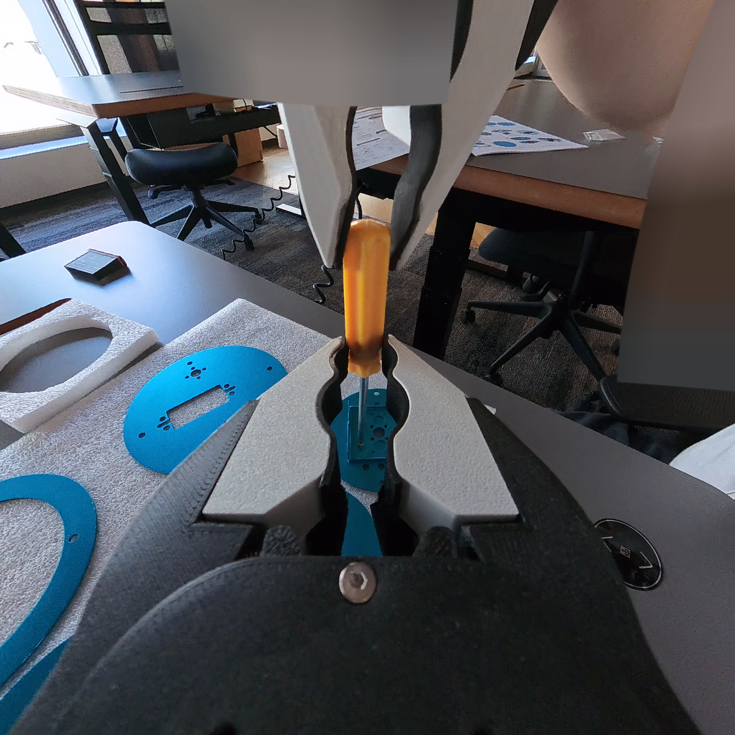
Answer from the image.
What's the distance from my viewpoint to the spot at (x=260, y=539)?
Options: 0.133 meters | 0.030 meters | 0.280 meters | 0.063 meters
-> 0.063 meters
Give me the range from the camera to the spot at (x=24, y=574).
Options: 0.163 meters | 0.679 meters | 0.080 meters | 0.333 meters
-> 0.163 meters
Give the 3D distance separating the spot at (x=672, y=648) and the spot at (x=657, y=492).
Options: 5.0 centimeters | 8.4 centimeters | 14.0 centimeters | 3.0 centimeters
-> 8.4 centimeters
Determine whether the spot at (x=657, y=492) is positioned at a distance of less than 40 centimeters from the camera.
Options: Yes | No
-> Yes
